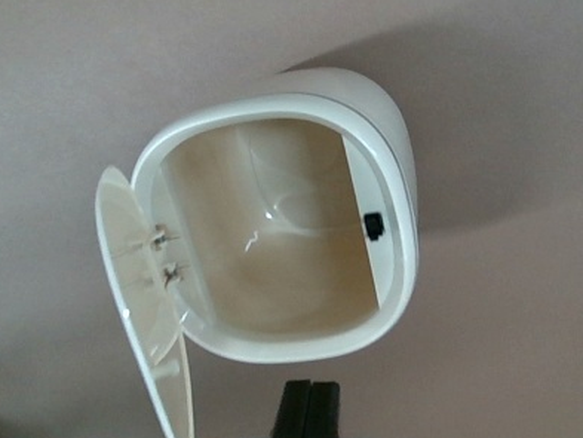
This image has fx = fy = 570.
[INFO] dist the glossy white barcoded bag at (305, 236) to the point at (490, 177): Not in frame.
[INFO] excess range of the can at (292, 227) relative to the point at (554, 23): 7.2 centimeters.
[INFO] Distance (the point at (279, 417), the point at (338, 229)): 25.8 centimeters.
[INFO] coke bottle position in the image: No coke bottle in view.
[INFO] deeper of the point at (562, 419) and the point at (282, 275): The point at (562, 419).
